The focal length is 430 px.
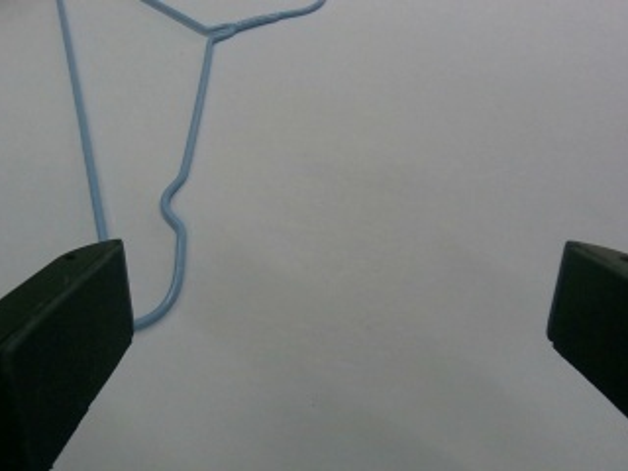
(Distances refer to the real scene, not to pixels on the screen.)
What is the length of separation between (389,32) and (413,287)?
0.196m

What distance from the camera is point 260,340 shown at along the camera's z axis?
0.189 m

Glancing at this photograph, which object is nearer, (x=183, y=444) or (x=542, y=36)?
(x=183, y=444)

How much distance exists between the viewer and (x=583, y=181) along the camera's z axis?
8.87 inches

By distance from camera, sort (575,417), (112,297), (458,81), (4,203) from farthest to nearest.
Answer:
(458,81), (4,203), (575,417), (112,297)

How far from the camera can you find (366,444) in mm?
165

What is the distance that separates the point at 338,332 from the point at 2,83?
0.297 meters

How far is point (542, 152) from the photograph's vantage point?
0.776ft

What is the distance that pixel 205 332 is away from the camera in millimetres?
192

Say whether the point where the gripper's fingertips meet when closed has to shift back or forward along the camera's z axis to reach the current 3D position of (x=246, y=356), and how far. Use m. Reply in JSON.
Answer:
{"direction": "forward", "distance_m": 0.073}

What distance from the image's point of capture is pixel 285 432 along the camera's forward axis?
0.169 metres

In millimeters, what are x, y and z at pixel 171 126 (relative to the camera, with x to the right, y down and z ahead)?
(-89, -68, 263)

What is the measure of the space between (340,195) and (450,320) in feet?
0.276

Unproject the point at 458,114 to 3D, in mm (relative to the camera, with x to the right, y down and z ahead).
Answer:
(85, -71, 255)

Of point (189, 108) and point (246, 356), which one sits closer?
point (246, 356)

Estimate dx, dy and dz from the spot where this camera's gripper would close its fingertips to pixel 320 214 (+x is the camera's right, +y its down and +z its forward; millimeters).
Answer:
(-1, -17, 110)

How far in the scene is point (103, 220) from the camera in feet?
0.744

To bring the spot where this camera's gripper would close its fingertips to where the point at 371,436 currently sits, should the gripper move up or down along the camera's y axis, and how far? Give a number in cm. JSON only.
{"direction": "down", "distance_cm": 7.2}

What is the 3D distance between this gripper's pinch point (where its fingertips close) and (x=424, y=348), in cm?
9.3

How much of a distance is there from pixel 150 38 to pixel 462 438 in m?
0.324

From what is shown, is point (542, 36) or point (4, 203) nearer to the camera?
point (4, 203)

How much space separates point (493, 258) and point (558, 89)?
13.0 cm

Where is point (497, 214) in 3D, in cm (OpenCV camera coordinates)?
(9.2, -1.0, 21.7)

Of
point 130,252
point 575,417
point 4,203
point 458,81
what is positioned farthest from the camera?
point 458,81

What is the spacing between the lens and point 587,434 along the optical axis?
163 mm

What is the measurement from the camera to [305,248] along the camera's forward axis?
0.213 m

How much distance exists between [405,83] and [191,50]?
154 mm
